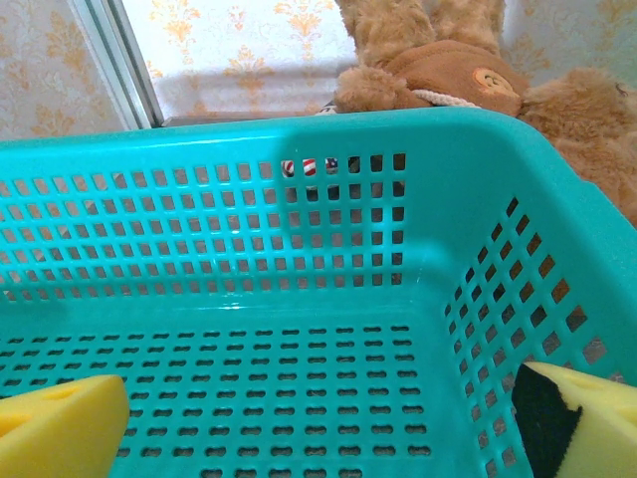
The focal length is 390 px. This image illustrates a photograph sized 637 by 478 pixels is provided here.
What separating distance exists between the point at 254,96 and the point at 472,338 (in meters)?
0.382

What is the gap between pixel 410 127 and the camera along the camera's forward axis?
0.175m

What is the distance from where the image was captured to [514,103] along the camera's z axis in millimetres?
200

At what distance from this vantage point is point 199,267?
0.219 metres

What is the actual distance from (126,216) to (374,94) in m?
0.145

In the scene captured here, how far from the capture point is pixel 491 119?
0.166m

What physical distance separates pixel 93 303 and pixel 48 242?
0.044m

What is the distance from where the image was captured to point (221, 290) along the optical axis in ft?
0.746

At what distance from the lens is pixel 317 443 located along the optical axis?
175 millimetres

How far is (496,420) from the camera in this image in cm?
15.0

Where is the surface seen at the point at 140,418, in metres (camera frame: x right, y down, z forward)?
(-0.085, 0.088, 0.190)

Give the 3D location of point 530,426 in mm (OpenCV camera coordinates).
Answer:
(48, 41, 86)

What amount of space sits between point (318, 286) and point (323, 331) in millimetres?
25

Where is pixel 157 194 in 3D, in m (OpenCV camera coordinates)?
(-0.078, -0.023, 0.196)

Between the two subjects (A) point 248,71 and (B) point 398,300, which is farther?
(A) point 248,71

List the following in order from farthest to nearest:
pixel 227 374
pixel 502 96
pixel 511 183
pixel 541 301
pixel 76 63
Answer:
pixel 76 63 → pixel 502 96 → pixel 227 374 → pixel 511 183 → pixel 541 301

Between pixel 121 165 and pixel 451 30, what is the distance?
284 millimetres

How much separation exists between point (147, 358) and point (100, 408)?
0.138 m

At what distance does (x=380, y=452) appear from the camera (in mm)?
171

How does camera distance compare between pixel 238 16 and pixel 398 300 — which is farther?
pixel 238 16

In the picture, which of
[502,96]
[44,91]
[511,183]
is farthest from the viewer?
[44,91]

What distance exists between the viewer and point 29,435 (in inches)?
2.61
